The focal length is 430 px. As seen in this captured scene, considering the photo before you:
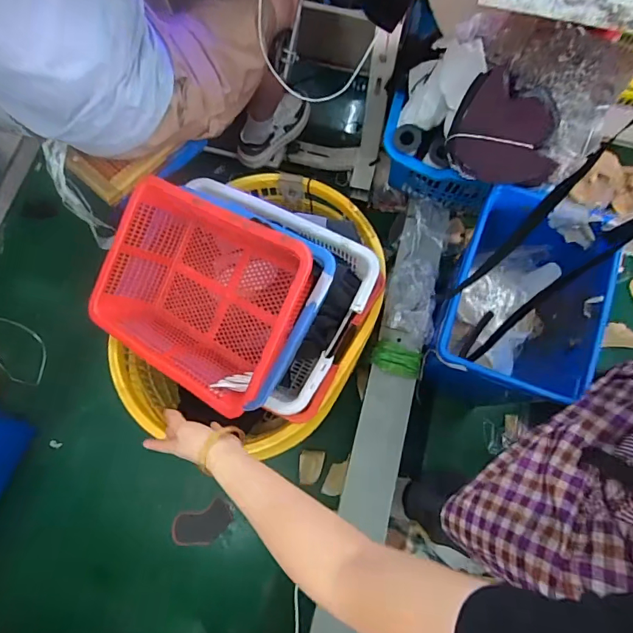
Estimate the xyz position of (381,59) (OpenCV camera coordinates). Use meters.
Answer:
(0.135, -0.536, 0.904)

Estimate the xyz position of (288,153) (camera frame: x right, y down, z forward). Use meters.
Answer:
(-0.088, -0.508, 1.344)

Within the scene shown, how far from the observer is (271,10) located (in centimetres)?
80.4

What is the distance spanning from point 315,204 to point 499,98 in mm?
413

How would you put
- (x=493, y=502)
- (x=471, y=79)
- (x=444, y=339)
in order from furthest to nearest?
(x=471, y=79) > (x=444, y=339) > (x=493, y=502)

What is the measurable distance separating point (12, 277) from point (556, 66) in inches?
57.13

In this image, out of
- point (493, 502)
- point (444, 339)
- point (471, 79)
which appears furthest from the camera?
point (471, 79)

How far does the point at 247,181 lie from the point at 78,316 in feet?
2.331

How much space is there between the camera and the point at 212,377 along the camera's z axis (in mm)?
738

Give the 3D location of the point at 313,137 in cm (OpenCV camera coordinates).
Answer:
(-1.0, -62.5, 151.4)

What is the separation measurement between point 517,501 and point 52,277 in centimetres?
131.1

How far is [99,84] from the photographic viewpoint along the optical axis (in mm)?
642

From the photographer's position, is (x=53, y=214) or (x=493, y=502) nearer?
(x=493, y=502)

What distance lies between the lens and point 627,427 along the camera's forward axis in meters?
0.552

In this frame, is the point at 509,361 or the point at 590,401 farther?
the point at 509,361

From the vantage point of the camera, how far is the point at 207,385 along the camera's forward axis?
71.4 centimetres

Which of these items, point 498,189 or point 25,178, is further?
point 25,178

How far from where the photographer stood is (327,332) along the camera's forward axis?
0.853m

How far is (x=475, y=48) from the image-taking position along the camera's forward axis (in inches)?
33.97

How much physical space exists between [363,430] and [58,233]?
1.068 m

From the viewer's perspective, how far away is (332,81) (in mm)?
1341

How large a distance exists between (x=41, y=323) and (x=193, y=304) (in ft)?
2.170

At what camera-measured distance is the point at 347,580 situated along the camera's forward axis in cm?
33.4
